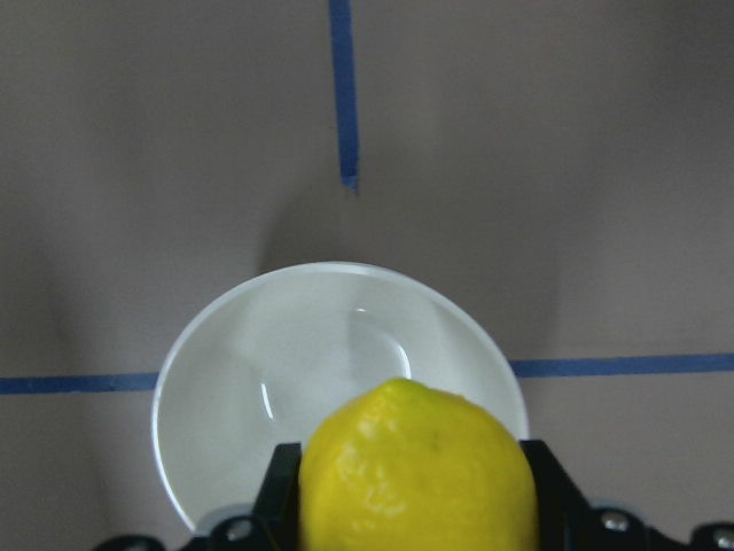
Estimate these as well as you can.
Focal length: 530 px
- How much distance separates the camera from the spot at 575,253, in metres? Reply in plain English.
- Relative to the camera, the spot at 575,253 sits at a depth of 0.260 meters.
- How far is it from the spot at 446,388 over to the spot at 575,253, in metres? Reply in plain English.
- The vector from the spot at 446,388 to the spot at 575,253 has a length of 0.092 meters.
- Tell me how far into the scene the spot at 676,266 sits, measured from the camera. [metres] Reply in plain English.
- By my estimate, the spot at 676,266 is 0.259 meters from the camera.
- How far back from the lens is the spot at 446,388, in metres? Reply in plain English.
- In camera coordinates, the spot at 446,388 has a depth of 0.268 meters.
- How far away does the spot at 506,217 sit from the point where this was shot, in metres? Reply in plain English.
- The camera is separated from the spot at 506,217 by 0.258 meters.
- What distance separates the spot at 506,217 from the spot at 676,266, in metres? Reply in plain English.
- The spot at 506,217 and the spot at 676,266 are 0.087 meters apart.
